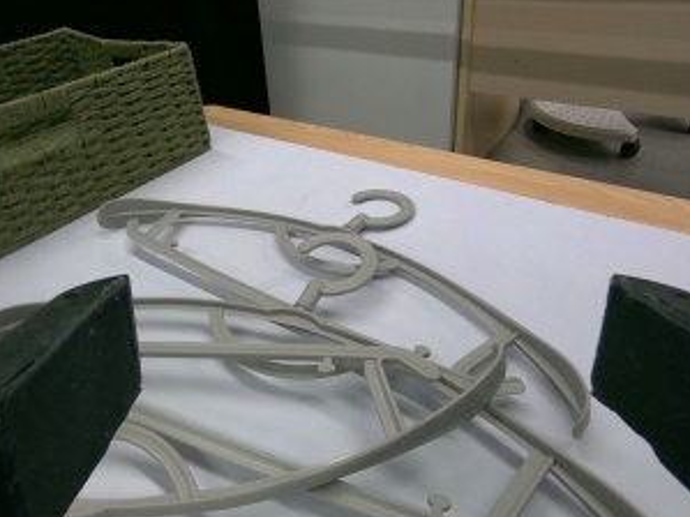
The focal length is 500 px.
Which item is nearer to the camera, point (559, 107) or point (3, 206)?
point (3, 206)

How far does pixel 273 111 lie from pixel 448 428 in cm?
171.8

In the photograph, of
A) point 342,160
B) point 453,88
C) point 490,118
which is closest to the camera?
point 342,160

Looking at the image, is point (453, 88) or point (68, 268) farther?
point (453, 88)

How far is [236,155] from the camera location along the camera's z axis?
1.872 ft

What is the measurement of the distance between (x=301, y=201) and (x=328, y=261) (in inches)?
4.14

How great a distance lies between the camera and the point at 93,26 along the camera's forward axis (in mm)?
1179

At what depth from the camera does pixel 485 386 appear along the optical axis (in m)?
0.261

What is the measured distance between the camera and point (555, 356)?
291 mm

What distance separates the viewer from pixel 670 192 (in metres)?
1.564

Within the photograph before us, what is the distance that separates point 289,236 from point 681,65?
122.4 centimetres

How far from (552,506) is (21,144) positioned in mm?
475

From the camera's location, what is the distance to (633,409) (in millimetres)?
89

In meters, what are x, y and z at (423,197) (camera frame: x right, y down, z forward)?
(0.072, -0.057, 0.470)

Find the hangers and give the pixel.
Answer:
(328, 264)

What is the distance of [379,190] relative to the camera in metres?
0.477

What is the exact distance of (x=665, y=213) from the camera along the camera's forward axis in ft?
1.465

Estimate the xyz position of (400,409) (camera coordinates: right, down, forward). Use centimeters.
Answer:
(3.1, 8.5, 28.3)
